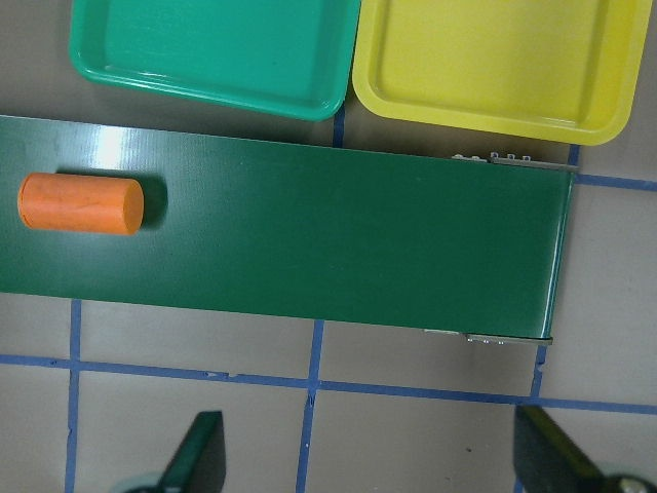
**Camera distance of point (263,225) (millimeters)?**
412 millimeters

**What's the depth to point (9,437) (millimeters)?**
506 millimeters

**Identify the one closer to the camera: point (272,209) or point (15,473).**
point (272,209)

**Give me the range from the camera to point (34,58). In millimeters, please.**
450 millimeters

**What's the camera depth reading for point (206,373) (millimeters)?**
500 millimeters

**How far does the camera sit from point (382,133) (millimeters)?**
469 millimeters

